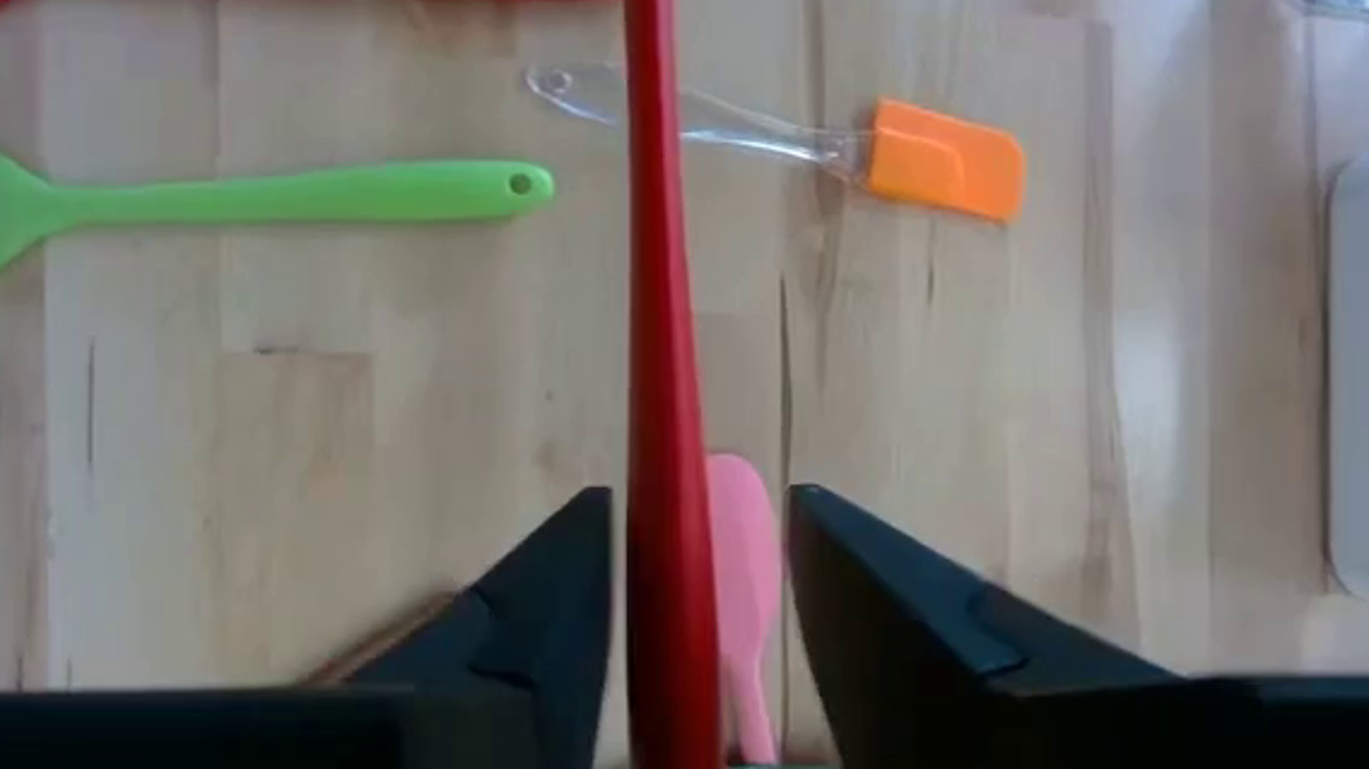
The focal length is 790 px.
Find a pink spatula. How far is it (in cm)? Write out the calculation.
Pixel: (745, 538)
Edges: (739, 457), (761, 762)
Apparent size = sqrt((761 - 739)^2 + (762 - 457)^2) = 306 px
Physical size: about 10.1 cm
Depth = focal length * physical size / apparent size = 790 * 10.1 / 306 = 26.1 cm
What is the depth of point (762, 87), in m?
0.263
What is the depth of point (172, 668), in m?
0.228
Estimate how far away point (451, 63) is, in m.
0.243
